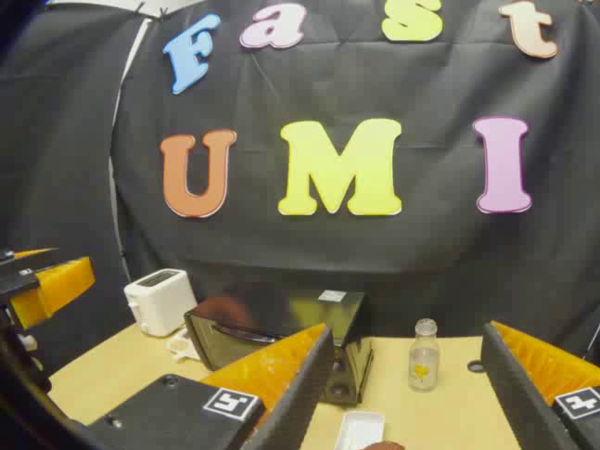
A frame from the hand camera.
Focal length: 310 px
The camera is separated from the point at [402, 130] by 73 cm.
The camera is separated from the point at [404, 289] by 77 cm.
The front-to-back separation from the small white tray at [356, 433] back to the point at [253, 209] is 51 cm.
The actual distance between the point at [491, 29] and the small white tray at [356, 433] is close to 121 cm.
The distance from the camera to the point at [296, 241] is 87 cm.
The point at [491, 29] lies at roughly 57 cm from the camera.
